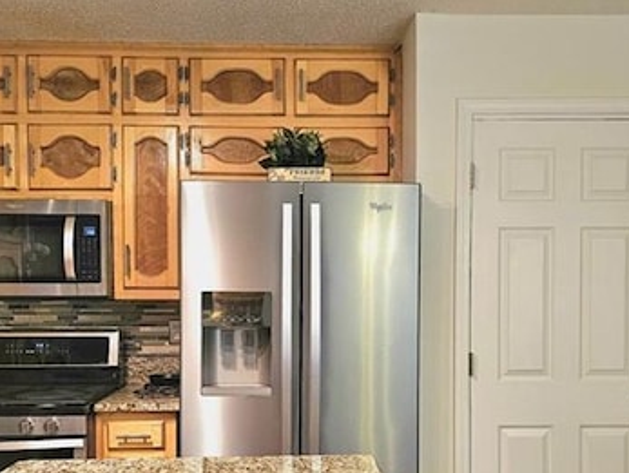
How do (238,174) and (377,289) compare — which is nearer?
(377,289)

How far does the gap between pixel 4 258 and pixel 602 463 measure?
2.66 m

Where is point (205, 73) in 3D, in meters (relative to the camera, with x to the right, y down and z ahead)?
(-0.48, -0.72, 3.44)

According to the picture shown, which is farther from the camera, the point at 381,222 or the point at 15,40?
the point at 15,40

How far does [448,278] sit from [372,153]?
2.33 ft

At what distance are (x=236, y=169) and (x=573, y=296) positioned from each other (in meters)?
1.55

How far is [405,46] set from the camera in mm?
3292

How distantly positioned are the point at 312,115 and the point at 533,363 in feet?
4.73

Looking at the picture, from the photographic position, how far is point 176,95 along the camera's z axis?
3427 mm

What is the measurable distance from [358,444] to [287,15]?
1.70 m

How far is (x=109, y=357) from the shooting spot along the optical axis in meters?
3.50

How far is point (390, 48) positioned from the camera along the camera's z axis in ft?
11.2

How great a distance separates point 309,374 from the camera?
2.74m

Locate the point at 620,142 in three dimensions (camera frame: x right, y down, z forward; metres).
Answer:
(1.22, -0.37, 3.02)

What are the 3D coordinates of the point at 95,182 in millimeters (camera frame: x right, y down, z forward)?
(-968, -234, 3390)

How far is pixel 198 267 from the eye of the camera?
9.24ft

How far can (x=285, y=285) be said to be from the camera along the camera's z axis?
2777 millimetres

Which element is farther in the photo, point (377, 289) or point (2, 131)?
point (2, 131)

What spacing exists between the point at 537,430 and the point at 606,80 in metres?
1.43

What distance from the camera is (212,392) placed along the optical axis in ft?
9.11

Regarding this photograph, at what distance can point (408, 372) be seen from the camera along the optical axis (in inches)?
109
